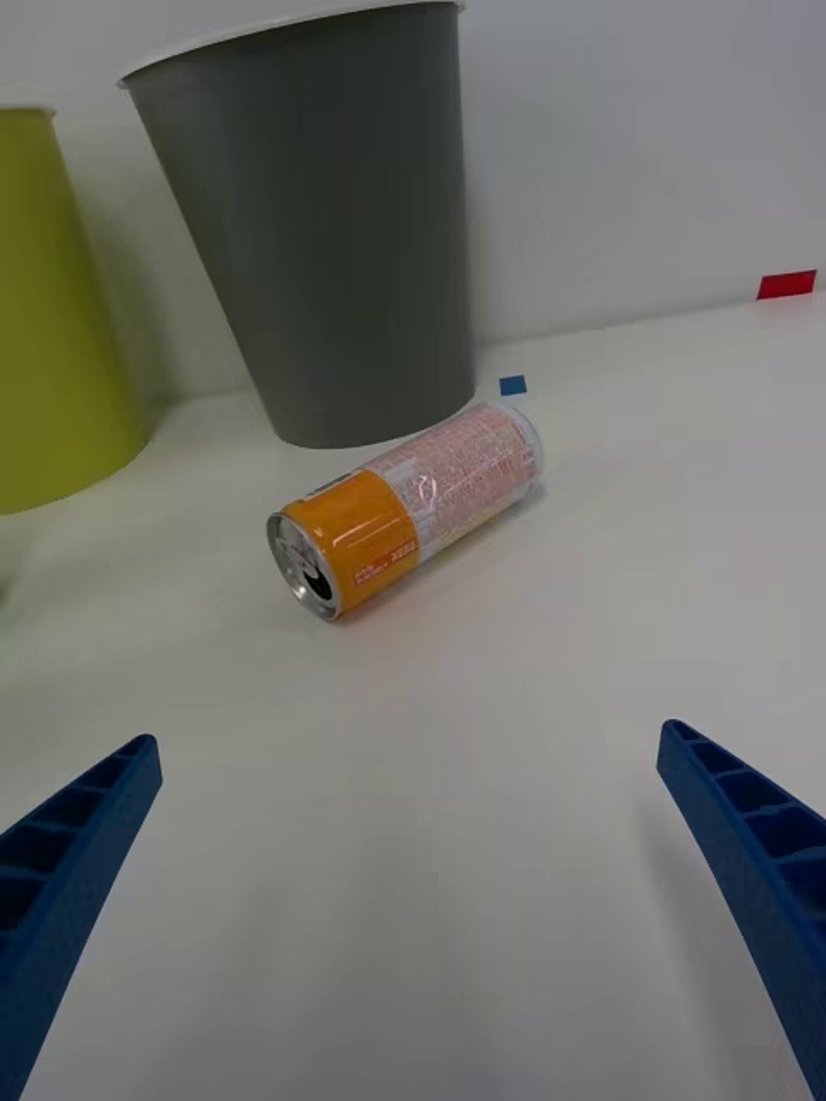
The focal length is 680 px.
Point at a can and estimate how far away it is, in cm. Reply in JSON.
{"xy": [410, 503], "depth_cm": 28.9}
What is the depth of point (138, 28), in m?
0.474
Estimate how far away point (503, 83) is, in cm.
48.9
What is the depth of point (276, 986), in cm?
17.2
